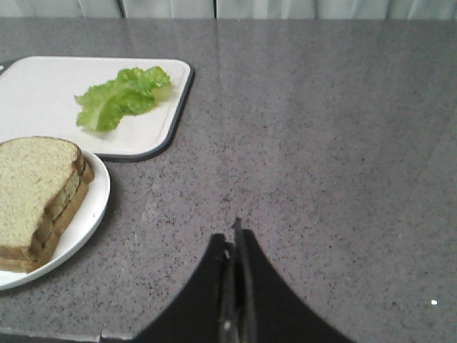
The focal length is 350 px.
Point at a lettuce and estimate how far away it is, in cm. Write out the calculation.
Pixel: (133, 93)
Endpoints: (76, 121), (167, 73)
Size in the image = sqrt((167 - 76)^2 + (121 - 73)^2) = 103 px
Real size: about 14.0 cm
Depth = focal length * real size / size in the image = 350 * 14.0 / 103 = 47.6 cm
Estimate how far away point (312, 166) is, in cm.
40.4
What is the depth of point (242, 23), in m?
0.701
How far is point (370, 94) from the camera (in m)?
0.504
